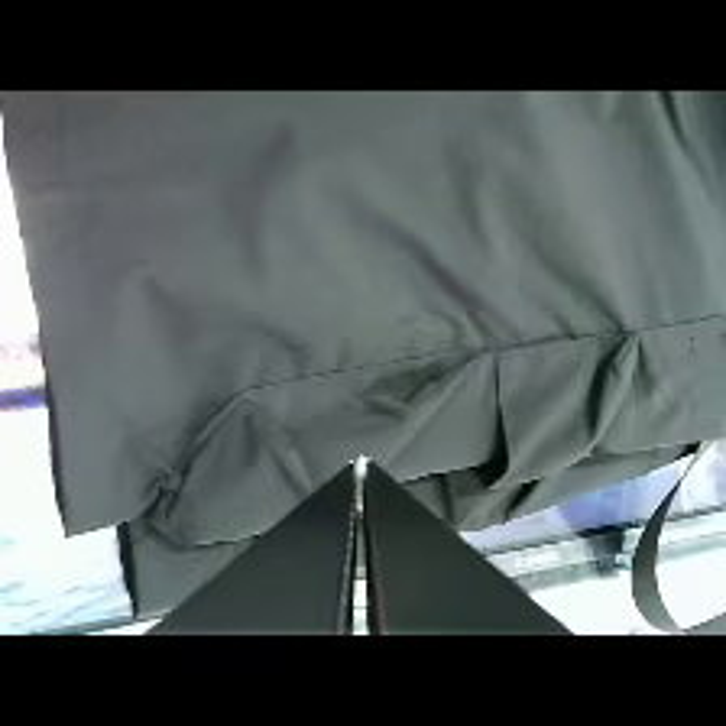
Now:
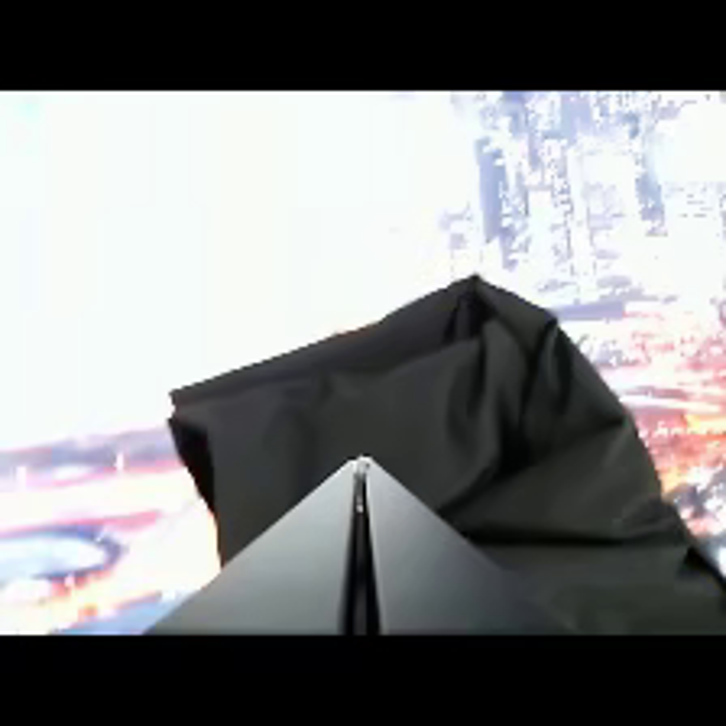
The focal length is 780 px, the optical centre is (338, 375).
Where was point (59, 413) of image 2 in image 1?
out of view
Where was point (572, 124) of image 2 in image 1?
out of view
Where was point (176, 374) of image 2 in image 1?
out of view
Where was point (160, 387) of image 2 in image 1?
out of view
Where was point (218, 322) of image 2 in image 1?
out of view
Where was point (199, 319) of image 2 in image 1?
out of view
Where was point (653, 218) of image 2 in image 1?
out of view
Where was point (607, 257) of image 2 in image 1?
out of view
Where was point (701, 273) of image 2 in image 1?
out of view
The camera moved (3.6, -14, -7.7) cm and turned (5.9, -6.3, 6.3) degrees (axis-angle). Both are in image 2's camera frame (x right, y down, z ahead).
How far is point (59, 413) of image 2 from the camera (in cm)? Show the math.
In image 1: out of view, so can't triangulate
Depth ≈ 36.8 cm
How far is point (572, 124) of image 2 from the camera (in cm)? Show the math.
In image 1: out of view, so can't triangulate
Depth ≈ 46.1 cm
